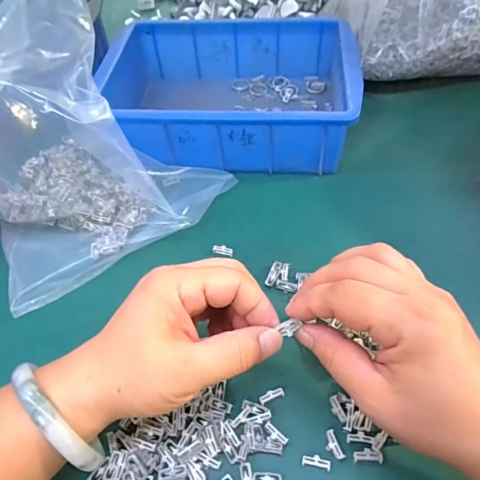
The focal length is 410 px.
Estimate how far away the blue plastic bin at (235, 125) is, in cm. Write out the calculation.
Opposite edges: (94, 78), (362, 78)
Physical size ≈ 27.6 cm
Apparent size = 362 - 94 = 268 px
Depth = focal length * physical size / apparent size = 410 * 27.6 / 268 = 42.2 cm
